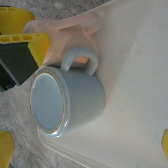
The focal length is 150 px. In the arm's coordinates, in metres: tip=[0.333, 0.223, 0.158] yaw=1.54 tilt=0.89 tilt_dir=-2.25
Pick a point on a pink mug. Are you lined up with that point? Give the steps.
Pink mug: at (74, 28)
Spot straight below the gripper: (164, 110)
Error right in the image ≈ -0.101 m
Error up in the image ≈ 0.117 m
Image right, in the arm's axes = (cos(yaw), sin(yaw)) = (cos(1.54), sin(1.54)) = (0.031, 1.000)
Image up, in the arm's axes = (-sin(yaw), cos(yaw)) = (-1.000, 0.031)
Move = error right × image right + error up × image up = -0.101 × (0.031, 1.000) + 0.117 × (-1.000, 0.031) = (-0.120, -0.097) m
New position = tip + move = (0.333, 0.223) + (-0.120, -0.097) = (0.213, 0.126) m
Length of the move = √((-0.120)² + (-0.097)²) = 0.154 m
Lined up (within 0.02 m)? 0.154 ≥ 0.02, so no
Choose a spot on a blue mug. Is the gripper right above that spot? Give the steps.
Blue mug: at (77, 99)
Spot straight below the gripper: (164, 110)
Error right in the image ≈ -0.086 m
Error up in the image ≈ 0.014 m
Image right, in the arm's axes = (cos(yaw), sin(yaw)) = (cos(1.54), sin(1.54)) = (0.031, 1.000)
Image up, in the arm's axes = (-sin(yaw), cos(yaw)) = (-1.000, 0.031)
Move = error right × image right + error up × image up = -0.086 × (0.031, 1.000) + 0.014 × (-1.000, 0.031) = (-0.017, -0.086) m
New position = tip + move = (0.333, 0.223) + (-0.017, -0.086) = (0.316, 0.137) m
Length of the move = √((-0.017)² + (-0.086)²) = 0.088 m
Lined up (within 0.02 m)? 0.088 ≥ 0.02, so no
